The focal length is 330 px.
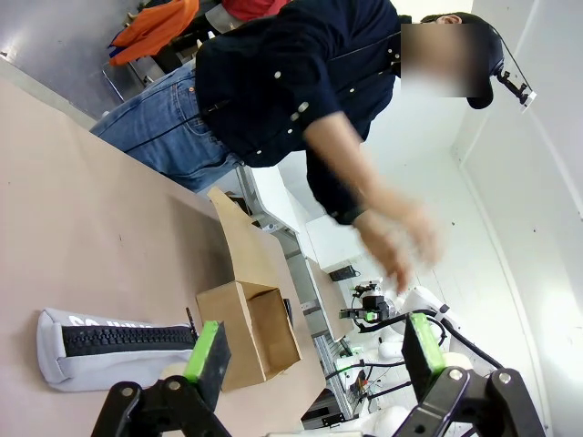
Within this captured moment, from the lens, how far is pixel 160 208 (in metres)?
0.57

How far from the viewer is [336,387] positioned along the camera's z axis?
184.4 centimetres

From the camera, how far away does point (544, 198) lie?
6.642 feet

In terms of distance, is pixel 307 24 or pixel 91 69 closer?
pixel 307 24

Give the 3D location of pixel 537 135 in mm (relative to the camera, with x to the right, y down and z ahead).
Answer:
(1772, -637, 1855)

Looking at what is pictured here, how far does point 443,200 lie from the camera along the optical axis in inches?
128.85

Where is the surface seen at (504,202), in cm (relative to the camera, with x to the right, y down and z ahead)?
(199.8, -19.7, 266.9)

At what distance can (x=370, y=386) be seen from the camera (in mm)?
2412

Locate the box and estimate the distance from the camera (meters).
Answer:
(247, 332), 0.527 meters

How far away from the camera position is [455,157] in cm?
331.4

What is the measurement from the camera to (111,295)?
37.5 centimetres

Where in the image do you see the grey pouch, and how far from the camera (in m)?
(110, 350), 0.250 m

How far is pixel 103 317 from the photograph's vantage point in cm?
34.4

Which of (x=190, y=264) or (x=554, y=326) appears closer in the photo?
(x=190, y=264)

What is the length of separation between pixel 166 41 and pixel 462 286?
3318mm

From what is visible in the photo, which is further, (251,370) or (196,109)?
(196,109)

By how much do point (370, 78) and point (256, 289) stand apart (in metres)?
0.54

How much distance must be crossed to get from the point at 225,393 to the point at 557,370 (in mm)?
3419

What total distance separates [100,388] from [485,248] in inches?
140.88
